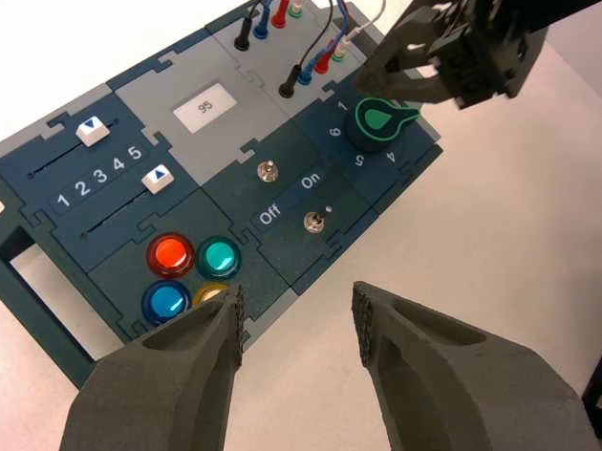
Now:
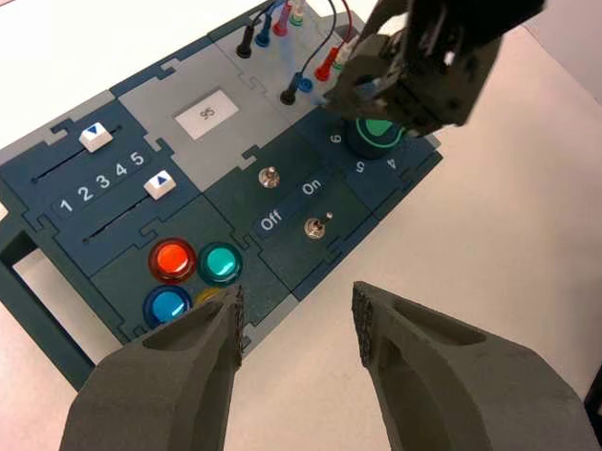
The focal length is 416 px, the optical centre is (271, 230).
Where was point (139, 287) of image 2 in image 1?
[138, 282]
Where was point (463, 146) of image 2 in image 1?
[463, 140]
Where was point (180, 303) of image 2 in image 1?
[178, 298]
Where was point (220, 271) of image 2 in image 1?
[219, 266]
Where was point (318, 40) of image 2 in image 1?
[317, 32]
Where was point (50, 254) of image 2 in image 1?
[47, 249]
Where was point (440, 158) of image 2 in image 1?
[439, 151]
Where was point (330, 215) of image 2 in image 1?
[329, 209]
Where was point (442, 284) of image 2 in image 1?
[442, 278]
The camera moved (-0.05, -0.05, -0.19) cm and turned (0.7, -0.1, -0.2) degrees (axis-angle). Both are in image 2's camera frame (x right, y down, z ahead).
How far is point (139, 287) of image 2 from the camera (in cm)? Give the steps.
Match in image 1: (138, 282)
Lens distortion: small
Corrected for the turn = (138, 282) rotated by (-0.7, 0.1, 0.2) degrees = (138, 287)
Shift in x = 138 - 139 = -1 px, too small to triangulate
Depth by eye ≈ 27.8 cm
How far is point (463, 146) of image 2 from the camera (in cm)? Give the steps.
Match in image 1: (463, 140)
Lens distortion: small
Corrected for the turn = (463, 140) rotated by (-0.7, 0.1, 0.2) degrees = (464, 146)
Shift in x = 464 - 463 = 1 px, too small to triangulate
Depth by eye ≈ 50.3 cm
